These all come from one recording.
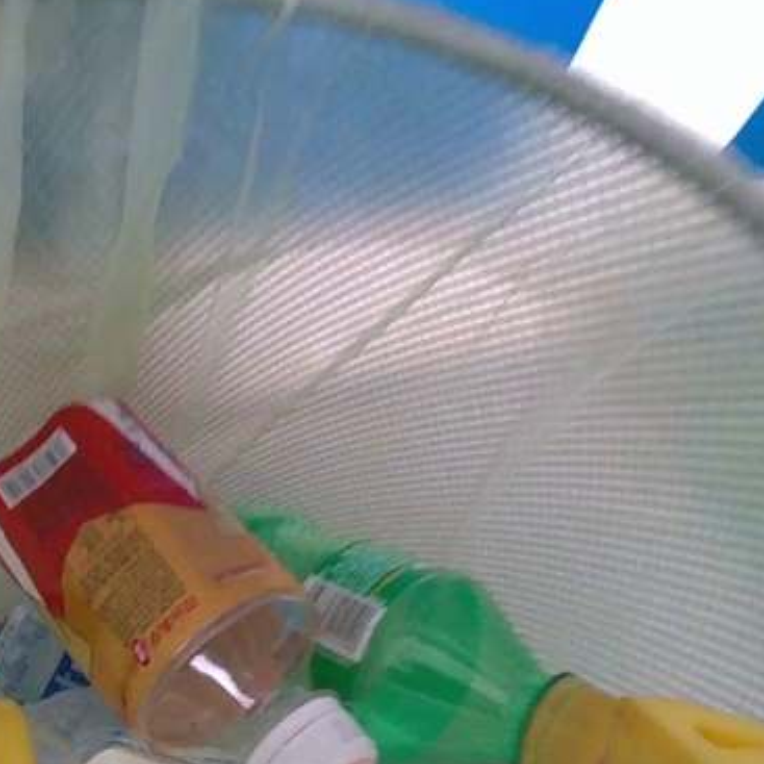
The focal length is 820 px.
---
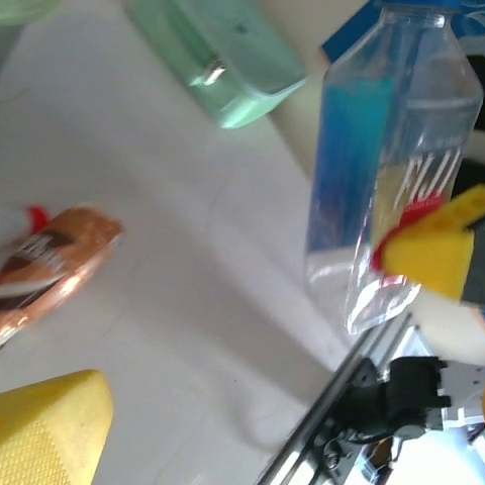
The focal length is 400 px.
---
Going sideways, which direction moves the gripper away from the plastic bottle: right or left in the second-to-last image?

Right

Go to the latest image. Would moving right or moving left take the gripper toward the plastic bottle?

Right

